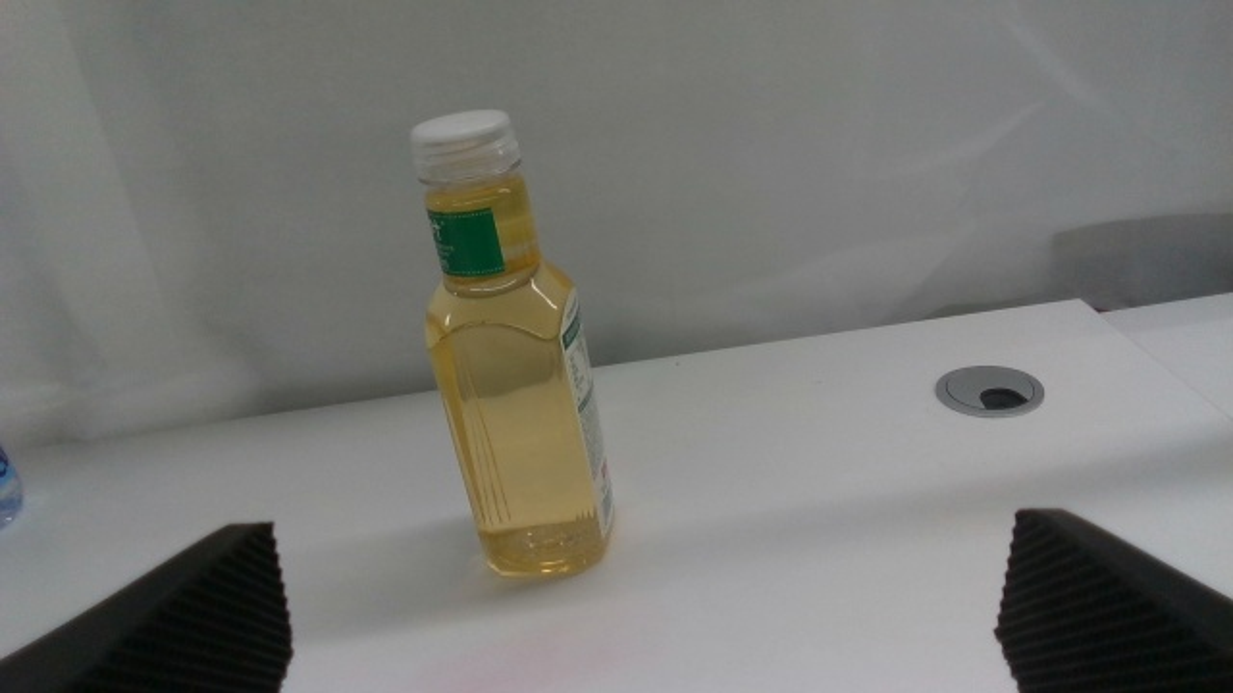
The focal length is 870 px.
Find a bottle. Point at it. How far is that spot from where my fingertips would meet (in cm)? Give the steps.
Where the fingertips would meet: at (657, 585), depth ≈ 11.9 cm
Bottle: at (503, 326), depth ≈ 33.1 cm
Forward = object depth - fingertip depth = 33.1 - 11.9 = 21.2 cm
Right of the fingertips ≈ -4.6 cm
Down from the fingertips ≈ -4.2 cm
Total distance = √(forward² + right² + down²) = √(21.2² + (-4.6)² + (-4.2)²) = 22.1 cm
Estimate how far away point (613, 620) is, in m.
0.37
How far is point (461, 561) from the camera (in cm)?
41.8
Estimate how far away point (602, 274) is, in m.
0.58
